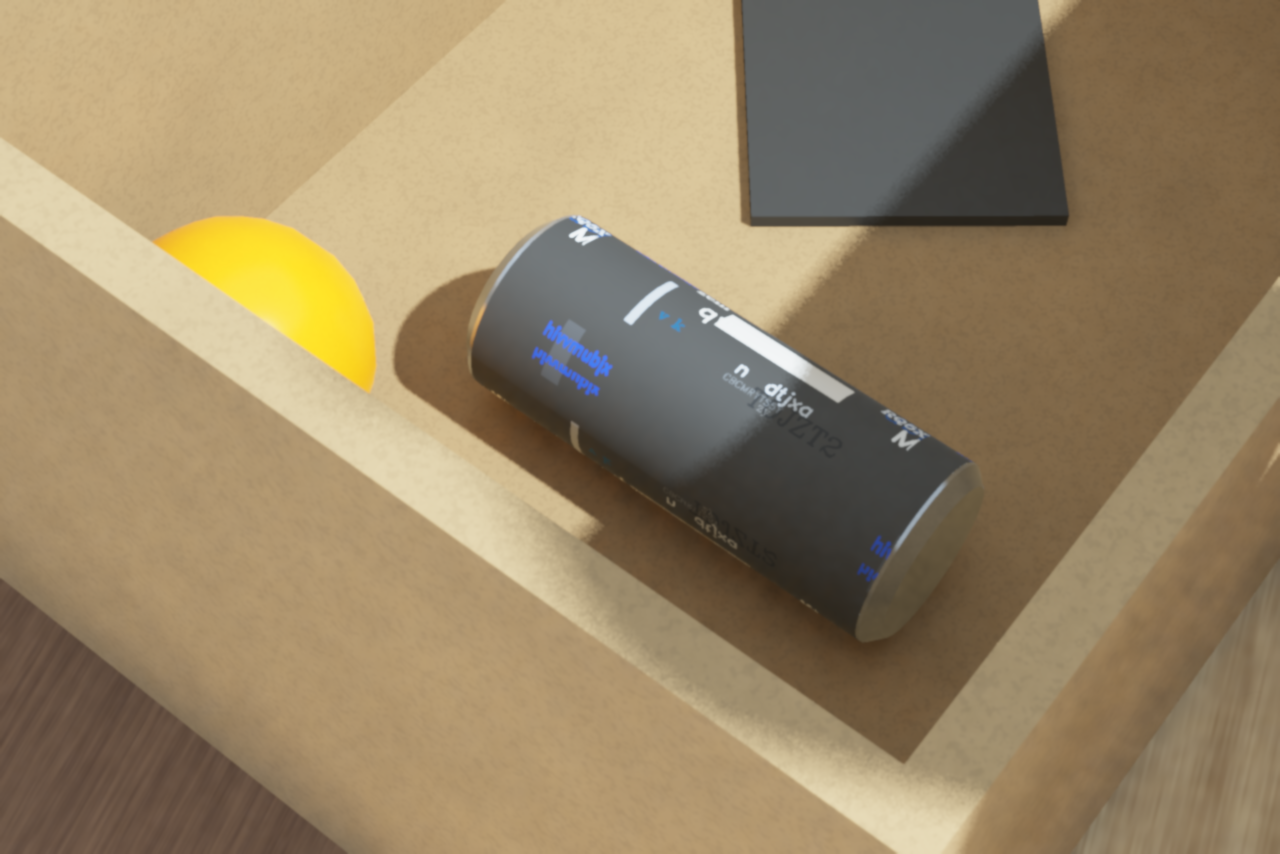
Operator: In three-dimensional space, how far apart are the spot at 1025,589 and the can @ 724,425, in millimeters? Just the number.
Robot: 97
Operator: In three-dimensional space, how far apart are the spot at 624,645 and the spot at 171,242, in millimeters? Just the number.
Robot: 263
Operator: In three-dimensional space, how far apart are the spot at 920,33 and the spot at 839,115, in millimeters? Just the number.
Robot: 42
Operator: In three-dimensional space, how far apart are the spot at 1121,31 and the spot at 546,450, in millimeters? Just the number.
Robot: 233
Operator: Tell me the distance from the viewpoint to the can @ 724,425. (Unit: millimeters) Just the number.
Robot: 522
Operator: Which sits in front relative to the camera, the spot at 1025,589 or the spot at 920,33?
Robot: spot at 1025,589
Operator: The spot at 546,450 vs the spot at 624,645, which is nearer the lens?
Robot: spot at 624,645
